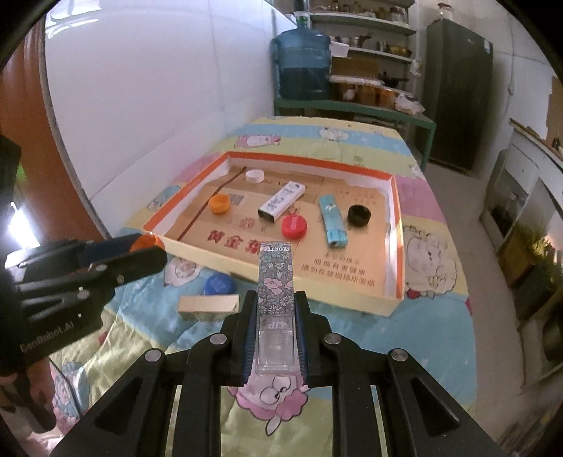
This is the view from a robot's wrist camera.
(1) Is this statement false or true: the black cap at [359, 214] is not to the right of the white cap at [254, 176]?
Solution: false
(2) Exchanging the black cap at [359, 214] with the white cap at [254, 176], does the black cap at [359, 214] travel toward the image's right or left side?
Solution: left
